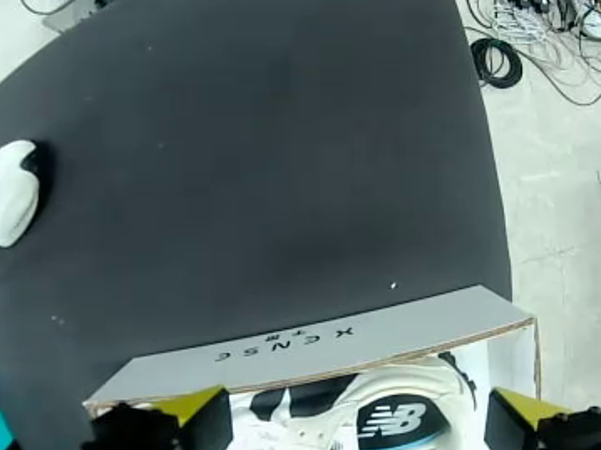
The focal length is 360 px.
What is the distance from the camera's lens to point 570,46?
3.094 ft

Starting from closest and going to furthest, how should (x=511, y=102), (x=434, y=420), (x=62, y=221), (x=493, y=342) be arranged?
(x=434, y=420)
(x=493, y=342)
(x=62, y=221)
(x=511, y=102)

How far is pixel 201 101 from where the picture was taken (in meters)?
0.32

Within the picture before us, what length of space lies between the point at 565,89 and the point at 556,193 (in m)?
0.41

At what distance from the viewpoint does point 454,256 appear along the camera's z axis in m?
0.30

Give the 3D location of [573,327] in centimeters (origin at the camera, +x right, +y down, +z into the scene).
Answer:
(103.9, 36.8, 101.4)

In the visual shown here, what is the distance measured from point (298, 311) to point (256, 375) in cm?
9.3

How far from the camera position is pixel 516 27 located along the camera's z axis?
96.0cm

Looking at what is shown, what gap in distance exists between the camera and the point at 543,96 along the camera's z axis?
3.221ft

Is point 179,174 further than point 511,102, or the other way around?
point 511,102

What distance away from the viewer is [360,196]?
1.008 ft

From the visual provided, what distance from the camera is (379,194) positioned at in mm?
306

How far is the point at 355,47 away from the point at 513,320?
0.27 meters

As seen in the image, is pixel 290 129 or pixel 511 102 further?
pixel 511 102

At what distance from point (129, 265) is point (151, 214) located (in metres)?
0.06

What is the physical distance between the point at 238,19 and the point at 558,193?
46.57 inches

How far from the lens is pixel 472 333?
0.21m

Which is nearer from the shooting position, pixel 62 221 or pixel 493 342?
pixel 493 342

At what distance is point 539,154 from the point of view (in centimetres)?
99.9

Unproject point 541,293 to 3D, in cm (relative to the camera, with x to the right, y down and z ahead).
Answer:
(85.0, 22.5, 102.3)

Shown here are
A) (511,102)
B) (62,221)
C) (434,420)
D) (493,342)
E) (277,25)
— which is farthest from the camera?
(511,102)

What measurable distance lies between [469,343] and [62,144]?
449mm

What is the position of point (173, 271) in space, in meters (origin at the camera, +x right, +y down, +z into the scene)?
(-0.125, 0.042, 0.328)
